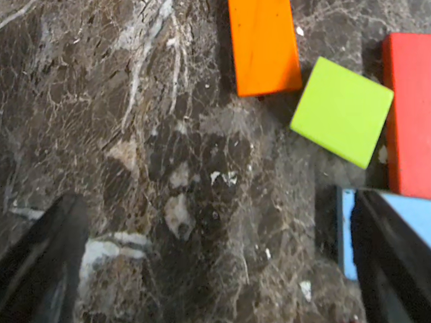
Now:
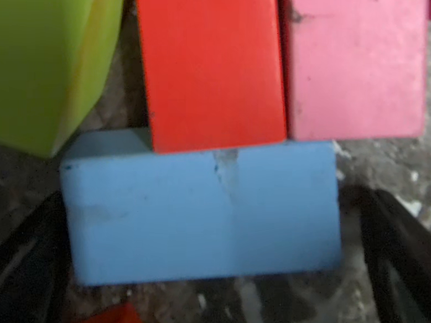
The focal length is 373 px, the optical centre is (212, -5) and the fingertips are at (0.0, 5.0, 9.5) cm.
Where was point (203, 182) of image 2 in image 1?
out of view
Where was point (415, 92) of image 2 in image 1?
out of view
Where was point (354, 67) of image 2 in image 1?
out of view
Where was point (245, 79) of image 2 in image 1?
out of view
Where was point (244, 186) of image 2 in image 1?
out of view
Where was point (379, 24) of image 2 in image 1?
out of view
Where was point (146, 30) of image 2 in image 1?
[399, 121]
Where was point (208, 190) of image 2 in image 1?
out of view
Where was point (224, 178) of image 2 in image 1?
out of view
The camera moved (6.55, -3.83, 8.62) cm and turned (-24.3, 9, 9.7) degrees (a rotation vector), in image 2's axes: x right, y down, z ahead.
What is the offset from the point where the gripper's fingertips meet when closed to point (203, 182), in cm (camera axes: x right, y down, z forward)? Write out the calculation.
Match in image 1: out of view, so can't triangulate
Depth ~ 8.2 cm
Right of the camera ~ -0.2 cm
Down from the camera ~ 3.9 cm
From the fingertips = (right, down, depth) - fingertips = (-0.2, 3.9, 8.2) - (0.0, 5.0, 9.5) = (-0.2, -1.1, -1.3) cm
Would the fingertips close on that exact spot? maybe
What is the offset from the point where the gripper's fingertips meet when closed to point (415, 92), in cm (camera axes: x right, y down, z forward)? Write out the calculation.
Match in image 1: out of view, so can't triangulate
Depth ~ 7.8 cm
Right of the camera = (x - centre x) * depth / focal length = (415 - 212) * 7.8 / 373 = 4.2 cm
Down from the camera = (y - centre y) * depth / focal length = (92 - (-5)) * 7.8 / 373 = 2.0 cm
From the fingertips = (right, down, depth) - fingertips = (4.2, 2.0, 7.8) - (0.0, 5.0, 9.5) = (4.2, -3.0, -1.7) cm
Would the fingertips close on that exact spot? no
